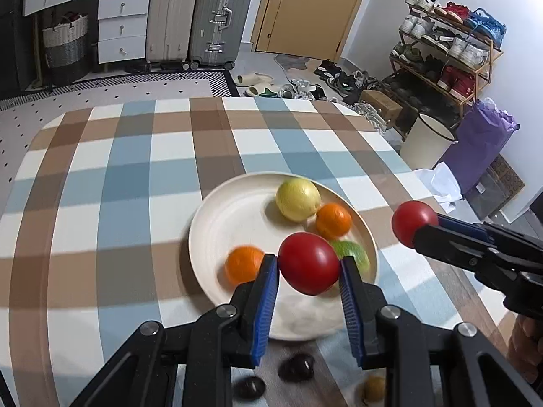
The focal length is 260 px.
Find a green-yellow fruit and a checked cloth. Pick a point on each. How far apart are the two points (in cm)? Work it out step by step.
Green-yellow fruit: at (298, 198), depth ≈ 27.2 cm
Checked cloth: at (90, 259), depth ≈ 18.4 cm
Offset in the image plane ≈ 21.6 cm
Depth offset = 27.2 - 18.4 = 8.8 cm
Distance = √(offset in the image plane² + depth offset²) = √(21.6² + 8.8²) = 23.3 cm
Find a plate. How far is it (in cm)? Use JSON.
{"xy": [240, 211], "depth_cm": 28.1}
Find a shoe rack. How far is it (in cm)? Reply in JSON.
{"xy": [484, 73], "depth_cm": 114.3}
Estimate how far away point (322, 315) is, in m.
0.230
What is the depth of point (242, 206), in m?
0.286
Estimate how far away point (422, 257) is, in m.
0.328
